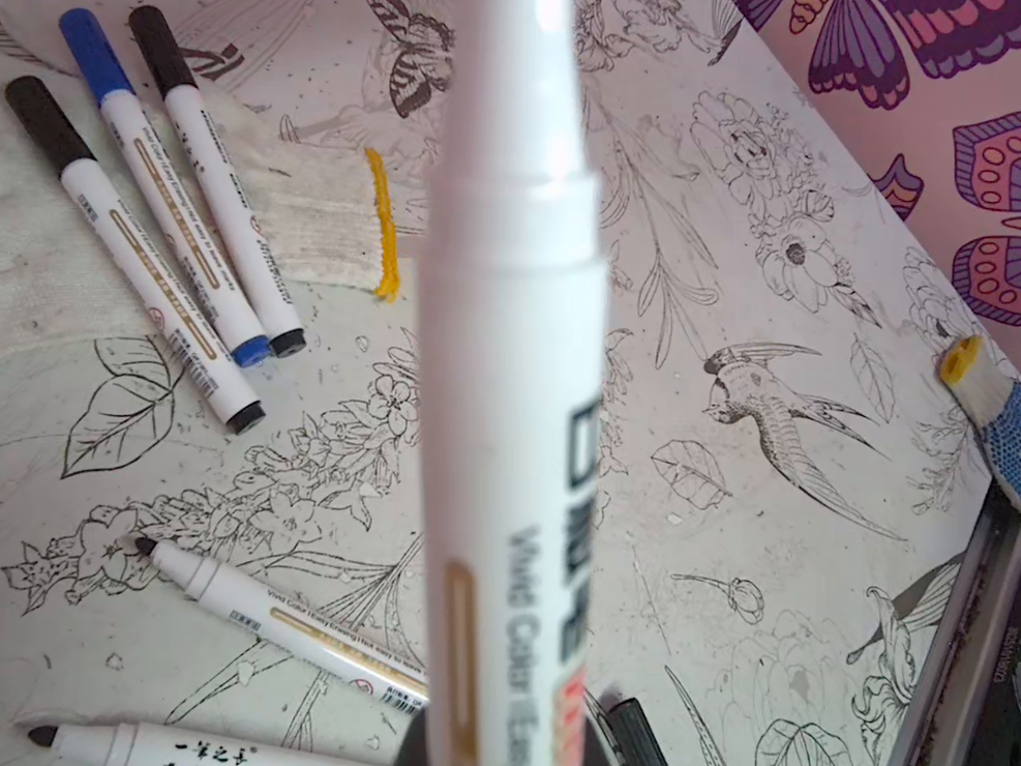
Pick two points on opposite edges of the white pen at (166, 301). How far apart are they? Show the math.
Actual span ≈ 13.8 cm
Edges: (18, 79), (249, 425)
Span in the image = √((249 - 18)² + (425 - 79)²) = 416 px
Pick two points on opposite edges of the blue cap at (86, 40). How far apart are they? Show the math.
Actual span ≈ 3.3 cm
Edges: (71, 9), (112, 91)
Span in the image = √((112 - 71)² + (91 - 9)²) = 92 px
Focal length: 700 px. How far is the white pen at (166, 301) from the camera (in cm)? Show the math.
Distance from the camera = focal length · actual span / span in the image = 700 · 13.8 / 416 = 23.2 cm
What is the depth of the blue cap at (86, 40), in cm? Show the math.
Distance from the camera = focal length · actual span / span in the image = 700 · 3.3 / 92 = 25.1 cm
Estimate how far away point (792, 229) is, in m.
0.491
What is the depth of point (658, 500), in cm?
32.9
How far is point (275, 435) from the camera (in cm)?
25.3
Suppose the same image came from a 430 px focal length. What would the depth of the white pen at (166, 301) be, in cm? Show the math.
Distance from the camera = focal length · actual span / span in the image = 430 · 13.8 / 416 = 14.3 cm
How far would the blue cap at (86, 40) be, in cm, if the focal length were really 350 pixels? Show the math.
Distance from the camera = focal length · actual span / span in the image = 350 · 3.3 / 92 = 12.6 cm
